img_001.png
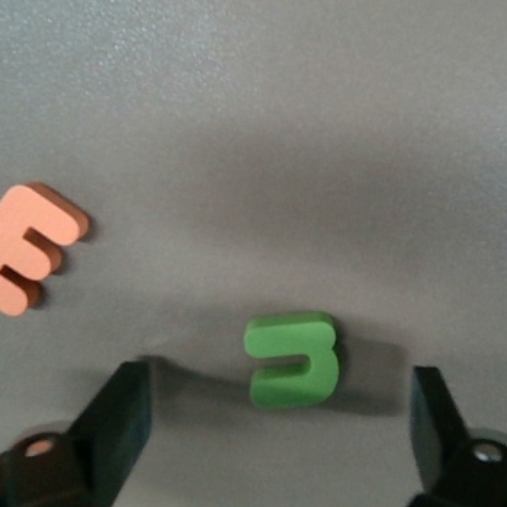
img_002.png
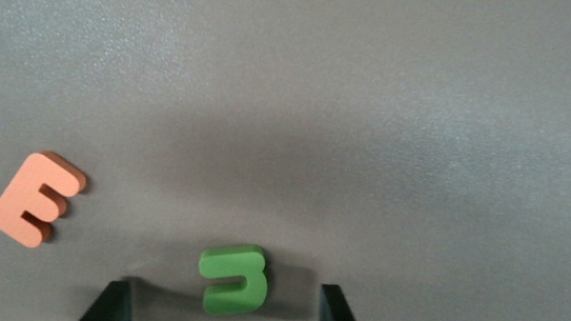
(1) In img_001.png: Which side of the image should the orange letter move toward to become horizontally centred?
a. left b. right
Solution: b
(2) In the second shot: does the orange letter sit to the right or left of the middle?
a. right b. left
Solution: b
